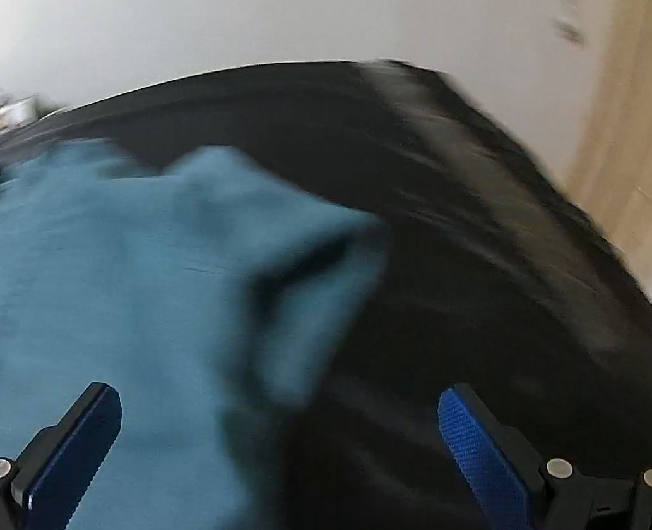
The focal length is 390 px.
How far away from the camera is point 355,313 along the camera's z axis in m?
0.216

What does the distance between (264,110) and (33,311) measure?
0.315m

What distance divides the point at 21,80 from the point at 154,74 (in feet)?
1.716

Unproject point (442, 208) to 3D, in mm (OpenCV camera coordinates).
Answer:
(89, -43, 285)

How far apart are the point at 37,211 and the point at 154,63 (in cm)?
86.1

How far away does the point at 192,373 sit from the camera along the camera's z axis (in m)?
0.177

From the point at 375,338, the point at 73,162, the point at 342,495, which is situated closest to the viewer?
the point at 342,495

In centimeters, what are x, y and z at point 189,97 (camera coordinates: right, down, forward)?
(-17.2, -21.9, 45.0)

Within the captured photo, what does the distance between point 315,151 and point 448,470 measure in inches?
10.92

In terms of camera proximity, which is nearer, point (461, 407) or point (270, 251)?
point (461, 407)

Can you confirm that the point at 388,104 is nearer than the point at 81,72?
Yes

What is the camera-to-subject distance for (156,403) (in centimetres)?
16.6

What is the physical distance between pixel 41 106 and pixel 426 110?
1252 mm

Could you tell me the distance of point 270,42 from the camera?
894mm

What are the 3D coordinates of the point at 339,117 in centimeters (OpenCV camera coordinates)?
(1.7, -15.5, 39.3)

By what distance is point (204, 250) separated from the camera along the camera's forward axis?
0.742ft

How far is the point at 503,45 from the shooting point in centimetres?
87.5

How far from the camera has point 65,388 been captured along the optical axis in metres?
0.168

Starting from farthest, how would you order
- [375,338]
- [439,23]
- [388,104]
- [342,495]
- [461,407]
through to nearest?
[439,23] → [388,104] → [375,338] → [342,495] → [461,407]

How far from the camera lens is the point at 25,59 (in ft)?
2.762

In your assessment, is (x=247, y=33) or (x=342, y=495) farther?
(x=247, y=33)

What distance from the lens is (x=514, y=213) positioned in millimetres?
285

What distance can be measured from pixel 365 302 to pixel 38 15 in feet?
4.191
